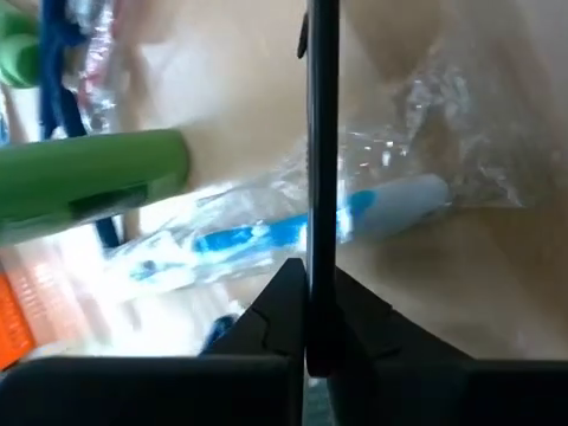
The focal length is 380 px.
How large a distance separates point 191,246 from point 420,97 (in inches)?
3.71

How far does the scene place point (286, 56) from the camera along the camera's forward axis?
105 mm

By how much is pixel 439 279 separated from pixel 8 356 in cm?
44.1

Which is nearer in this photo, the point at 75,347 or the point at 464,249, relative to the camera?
the point at 464,249

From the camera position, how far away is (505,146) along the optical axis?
0.078 metres

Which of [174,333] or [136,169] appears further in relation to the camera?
[174,333]

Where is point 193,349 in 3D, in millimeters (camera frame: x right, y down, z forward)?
(-42, 64, 178)

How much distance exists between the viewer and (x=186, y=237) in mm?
146

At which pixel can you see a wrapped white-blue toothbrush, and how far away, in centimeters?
(282, 231), 11.2 centimeters

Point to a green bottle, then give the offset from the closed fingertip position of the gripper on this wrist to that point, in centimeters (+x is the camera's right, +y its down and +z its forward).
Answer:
(46,188), offset (-7.4, -2.7, -0.4)

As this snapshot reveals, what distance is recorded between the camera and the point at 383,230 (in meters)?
0.093

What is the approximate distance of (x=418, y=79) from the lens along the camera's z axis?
8.5 cm

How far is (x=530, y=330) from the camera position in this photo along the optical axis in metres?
0.084

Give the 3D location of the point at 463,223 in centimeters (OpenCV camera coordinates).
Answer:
(4.0, 0.2, 8.6)

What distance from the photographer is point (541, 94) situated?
0.237ft

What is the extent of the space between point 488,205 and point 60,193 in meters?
0.111

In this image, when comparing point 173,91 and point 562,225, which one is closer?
point 562,225

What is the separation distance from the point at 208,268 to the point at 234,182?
0.036 meters

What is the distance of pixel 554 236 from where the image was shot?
0.250 feet
